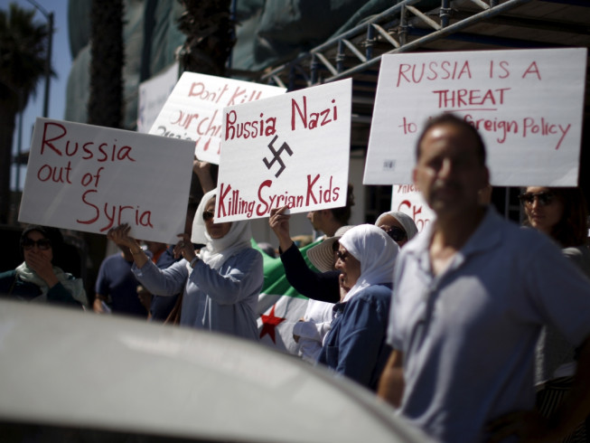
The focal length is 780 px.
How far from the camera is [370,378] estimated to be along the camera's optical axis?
10.3 ft

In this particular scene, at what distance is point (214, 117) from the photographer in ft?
17.9

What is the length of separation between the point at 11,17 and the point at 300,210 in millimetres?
39267

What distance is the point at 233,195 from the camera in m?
4.36

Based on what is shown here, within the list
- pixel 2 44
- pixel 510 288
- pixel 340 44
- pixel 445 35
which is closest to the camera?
pixel 510 288

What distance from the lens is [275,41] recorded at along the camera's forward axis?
11.2 meters

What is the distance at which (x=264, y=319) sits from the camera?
18.6 ft

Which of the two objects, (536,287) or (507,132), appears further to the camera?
(507,132)

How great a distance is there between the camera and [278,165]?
4265 mm

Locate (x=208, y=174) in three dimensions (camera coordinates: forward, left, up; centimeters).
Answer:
(575, 64, 35)

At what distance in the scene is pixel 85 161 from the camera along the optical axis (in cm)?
465

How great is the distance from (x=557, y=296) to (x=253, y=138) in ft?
9.10

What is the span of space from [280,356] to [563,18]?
574cm

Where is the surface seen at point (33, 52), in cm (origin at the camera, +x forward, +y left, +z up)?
(3747, 1263, 815)

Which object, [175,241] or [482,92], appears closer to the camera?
[482,92]

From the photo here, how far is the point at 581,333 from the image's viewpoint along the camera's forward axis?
1.94 meters

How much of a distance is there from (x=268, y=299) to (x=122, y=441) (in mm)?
4360

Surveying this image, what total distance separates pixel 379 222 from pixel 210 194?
1018 mm

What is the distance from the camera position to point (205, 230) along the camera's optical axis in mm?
4586

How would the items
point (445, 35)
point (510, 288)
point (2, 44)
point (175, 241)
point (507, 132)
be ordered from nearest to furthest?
point (510, 288)
point (507, 132)
point (175, 241)
point (445, 35)
point (2, 44)

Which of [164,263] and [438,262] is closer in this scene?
[438,262]

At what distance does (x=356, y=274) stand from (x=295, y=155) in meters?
0.95

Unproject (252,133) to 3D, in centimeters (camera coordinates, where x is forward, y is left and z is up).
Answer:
(446, 24, 51)
